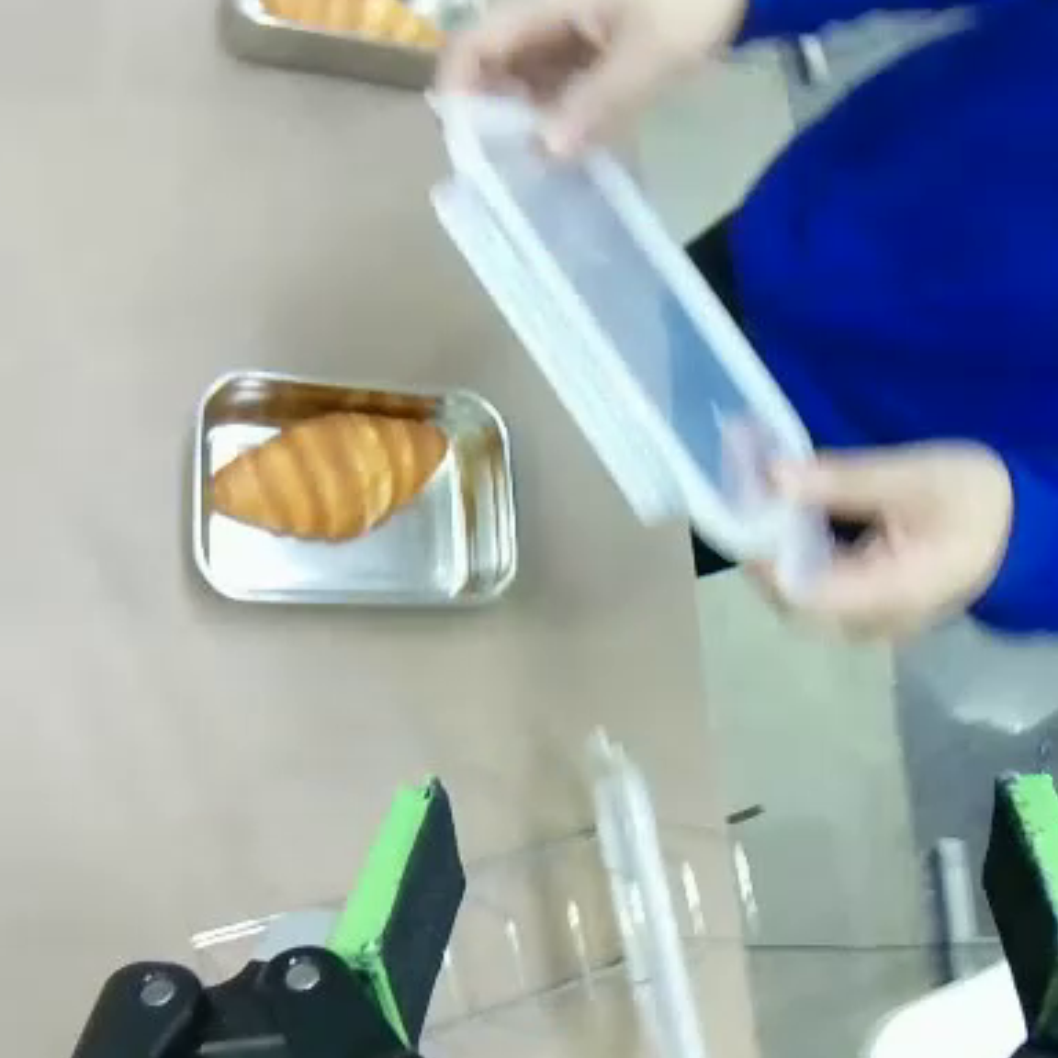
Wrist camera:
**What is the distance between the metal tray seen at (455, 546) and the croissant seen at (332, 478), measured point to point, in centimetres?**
10.3 centimetres

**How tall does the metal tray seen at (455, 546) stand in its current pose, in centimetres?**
4.2 centimetres

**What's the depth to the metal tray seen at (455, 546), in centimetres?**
61.6 centimetres

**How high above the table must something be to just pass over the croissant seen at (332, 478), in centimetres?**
4.3 centimetres

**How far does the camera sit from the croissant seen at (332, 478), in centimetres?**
54.2 centimetres

